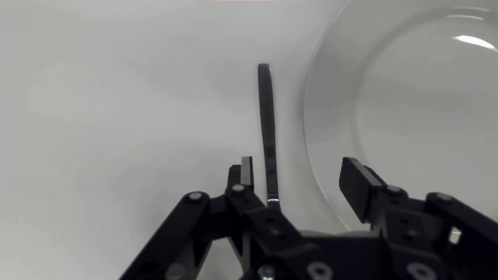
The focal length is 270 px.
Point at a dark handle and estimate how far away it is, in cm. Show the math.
Position in the image: (268, 120)
Endpoints: (263, 63), (272, 199)
Span in pixels = √((272 - 263)² + (199 - 63)²) = 136 px
True span ≈ 11.3 cm
Distance = focal length × true span / span in pixels = 270 × 11.3 / 136 = 22.4 cm
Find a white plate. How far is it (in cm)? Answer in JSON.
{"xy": [334, 97], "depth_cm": 20.6}
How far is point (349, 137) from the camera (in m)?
0.21
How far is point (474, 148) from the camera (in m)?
0.21
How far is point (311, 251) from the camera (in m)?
0.08
